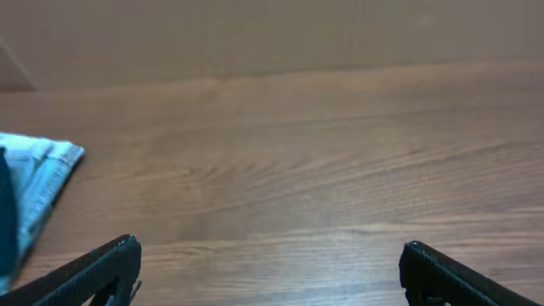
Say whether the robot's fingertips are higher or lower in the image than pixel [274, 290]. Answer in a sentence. In the image, the robot's fingertips appear higher than pixel [274, 290].
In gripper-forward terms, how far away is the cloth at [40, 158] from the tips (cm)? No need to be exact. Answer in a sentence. The approach depth from the fingertips to the cloth at [40, 158] is about 28 cm.
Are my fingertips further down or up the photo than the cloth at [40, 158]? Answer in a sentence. The fingertips are further down in the photo.
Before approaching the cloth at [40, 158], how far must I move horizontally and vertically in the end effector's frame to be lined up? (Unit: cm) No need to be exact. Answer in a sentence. The in-plane displacement from the gripper axis to the cloth at [40, 158] amounts to 33 cm left and 11 cm down.
